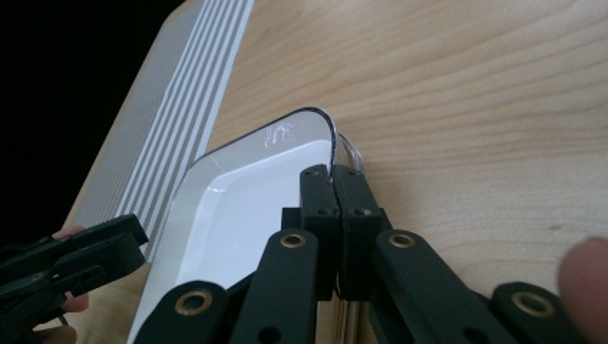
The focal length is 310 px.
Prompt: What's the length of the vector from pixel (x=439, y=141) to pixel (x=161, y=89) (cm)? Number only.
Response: 41.6

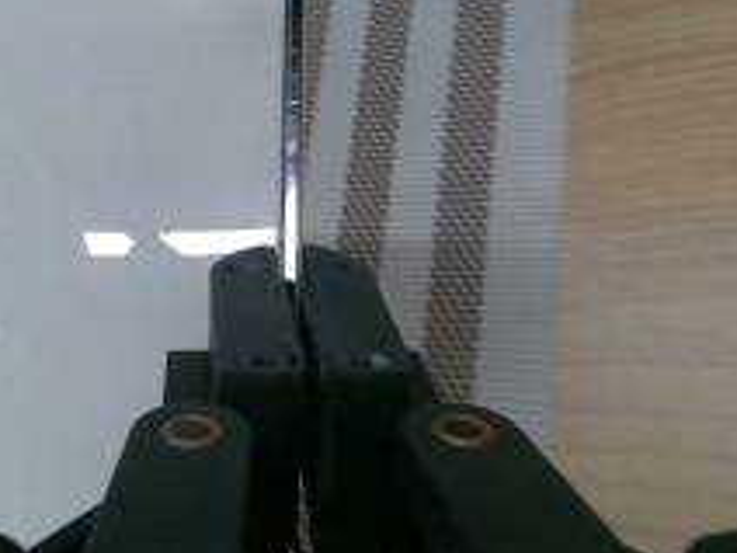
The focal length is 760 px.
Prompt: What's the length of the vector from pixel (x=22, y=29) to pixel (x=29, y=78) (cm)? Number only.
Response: 0.9

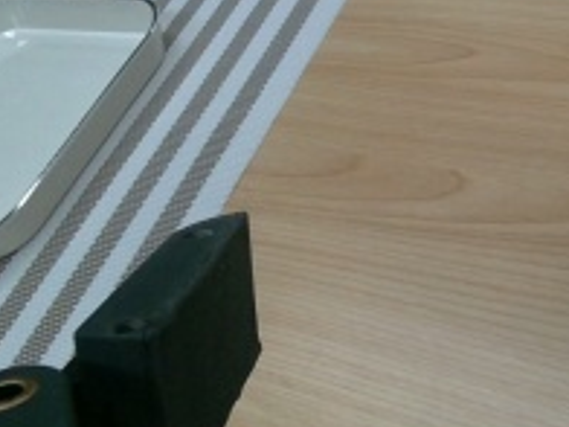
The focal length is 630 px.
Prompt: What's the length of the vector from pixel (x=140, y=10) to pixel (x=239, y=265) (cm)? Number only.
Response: 26.6

